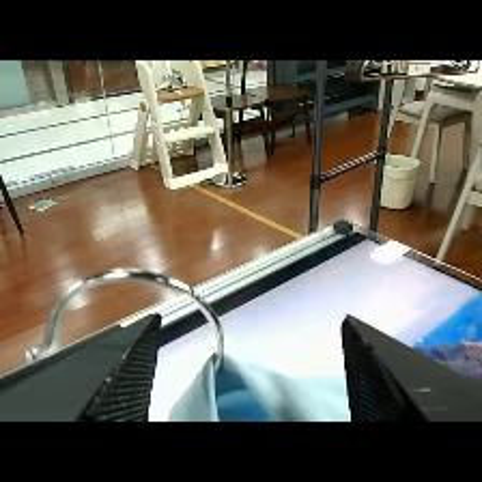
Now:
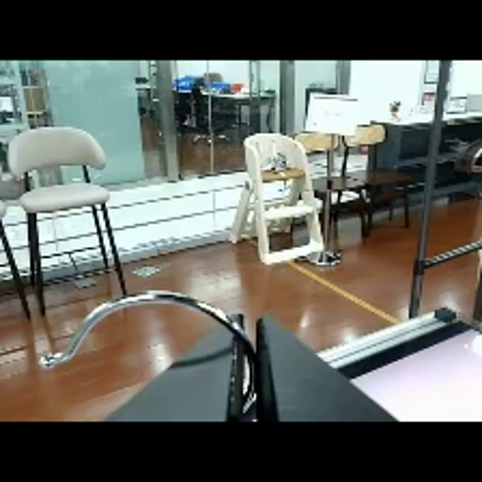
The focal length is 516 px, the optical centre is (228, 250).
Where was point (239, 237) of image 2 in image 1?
[142, 163]
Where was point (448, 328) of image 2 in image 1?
[345, 240]
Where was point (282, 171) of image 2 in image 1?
[179, 89]
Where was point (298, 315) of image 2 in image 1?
[207, 238]
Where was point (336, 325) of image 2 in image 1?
[246, 245]
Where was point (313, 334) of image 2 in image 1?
[223, 256]
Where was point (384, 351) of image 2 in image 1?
[286, 267]
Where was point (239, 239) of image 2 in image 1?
[143, 165]
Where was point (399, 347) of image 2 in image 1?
[300, 262]
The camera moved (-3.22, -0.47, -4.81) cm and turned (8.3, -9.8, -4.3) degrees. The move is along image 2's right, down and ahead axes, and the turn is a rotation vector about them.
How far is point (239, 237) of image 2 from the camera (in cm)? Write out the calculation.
Match in image 1: (142, 163)
Lens distortion: small
Corrected for the turn = (142, 163) rotated by (-8.3, 9.8, 4.3) degrees = (235, 237)
Disparity in x = 235 - 239 = -4 px, too small to triangulate
Estimated depth ~ 345.5 cm
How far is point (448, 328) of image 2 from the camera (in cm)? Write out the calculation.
Match in image 1: (345, 240)
Lens distortion: small
Corrected for the turn = (345, 240) rotated by (-8.3, 9.8, 4.3) degrees = (442, 330)
Disparity in x = 442 - 448 = -6 px, too small to triangulate
Estimated depth ~ 126.0 cm
